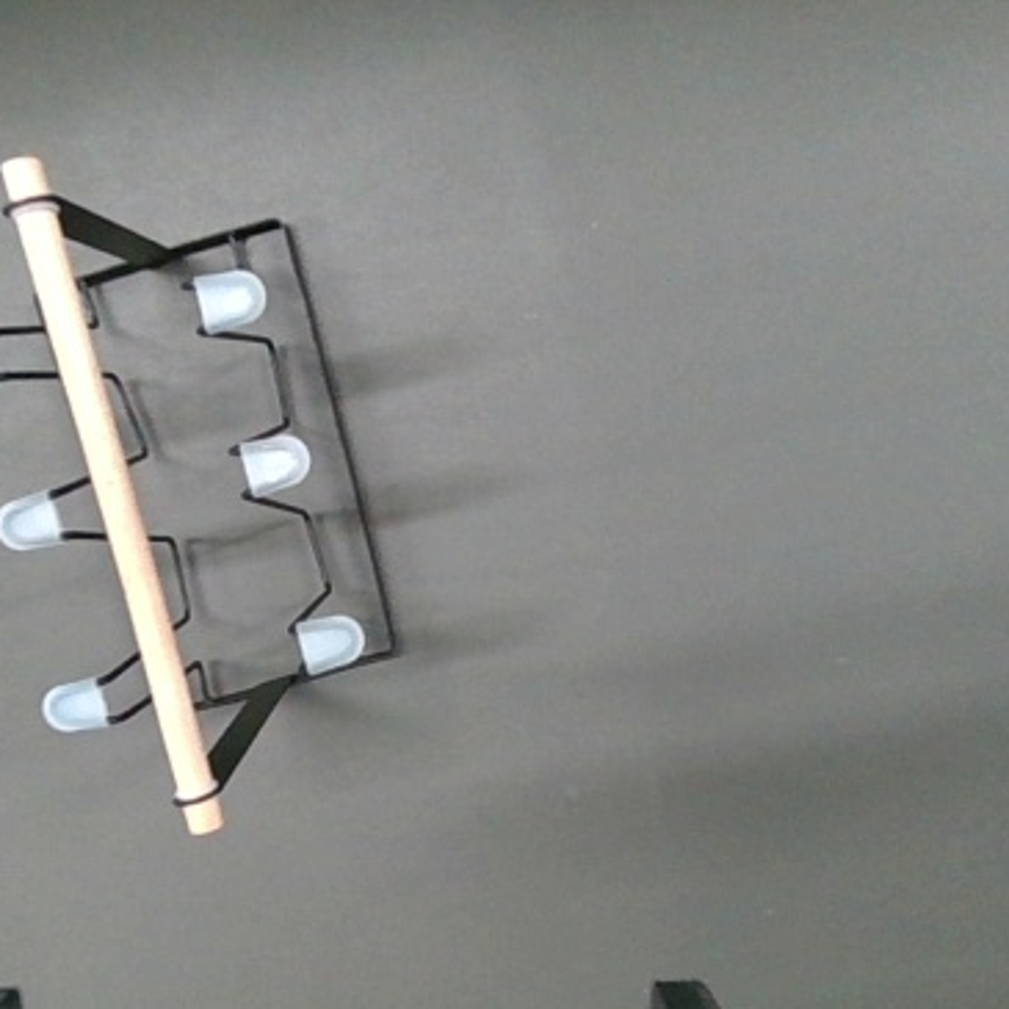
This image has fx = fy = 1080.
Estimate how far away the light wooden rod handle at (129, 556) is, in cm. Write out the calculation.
Real span ≈ 25.0 cm
Edge pixels: (19, 157), (206, 831)
Span in pixels = √((206 - 19)² + (831 - 157)²) = 699 px
Distance from the camera = focal length × real span / span in pixels = 1080 × 25.0 / 699 = 38.6 cm
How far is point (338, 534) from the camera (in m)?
0.56
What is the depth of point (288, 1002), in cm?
62.4
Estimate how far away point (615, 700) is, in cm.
57.6
